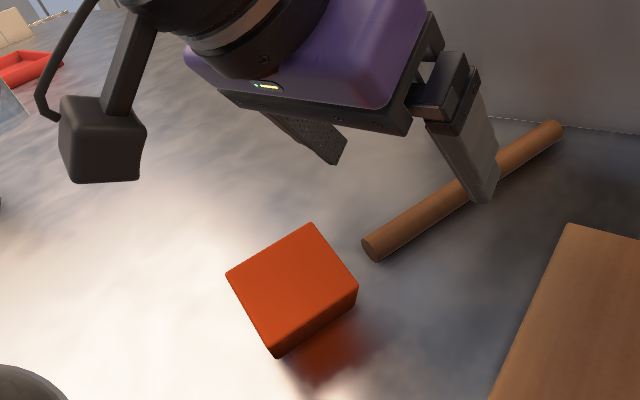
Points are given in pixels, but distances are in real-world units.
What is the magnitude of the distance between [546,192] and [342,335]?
0.182 metres

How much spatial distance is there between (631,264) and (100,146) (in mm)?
251

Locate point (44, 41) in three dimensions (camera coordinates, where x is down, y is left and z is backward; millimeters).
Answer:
(-598, 1040, -1463)

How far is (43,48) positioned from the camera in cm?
134.3

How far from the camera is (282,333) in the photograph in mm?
202

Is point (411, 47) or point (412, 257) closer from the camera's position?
point (411, 47)

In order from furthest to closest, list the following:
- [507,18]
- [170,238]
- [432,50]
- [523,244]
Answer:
[170,238]
[507,18]
[523,244]
[432,50]

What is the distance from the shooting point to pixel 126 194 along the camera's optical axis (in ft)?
1.410

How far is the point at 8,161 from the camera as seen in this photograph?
59.5cm

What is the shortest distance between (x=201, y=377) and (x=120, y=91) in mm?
179

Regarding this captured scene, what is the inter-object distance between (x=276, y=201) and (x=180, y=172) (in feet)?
0.488

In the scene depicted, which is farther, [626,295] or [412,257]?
[412,257]

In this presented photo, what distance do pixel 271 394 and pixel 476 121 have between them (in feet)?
0.591

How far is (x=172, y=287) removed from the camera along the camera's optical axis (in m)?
0.302

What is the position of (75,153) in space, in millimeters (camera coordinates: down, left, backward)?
(-15, 80, -127)

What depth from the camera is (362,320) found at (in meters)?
0.240

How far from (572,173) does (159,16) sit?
29.6cm

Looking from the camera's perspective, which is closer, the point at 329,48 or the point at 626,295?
the point at 329,48

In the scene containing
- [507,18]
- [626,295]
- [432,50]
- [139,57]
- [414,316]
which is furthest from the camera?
[507,18]

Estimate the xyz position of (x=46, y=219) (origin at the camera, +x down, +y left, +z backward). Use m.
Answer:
(0.022, 0.304, -0.430)

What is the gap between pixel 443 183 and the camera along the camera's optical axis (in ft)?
1.042

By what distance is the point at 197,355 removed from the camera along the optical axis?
24.9 centimetres

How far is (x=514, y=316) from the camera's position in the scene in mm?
218
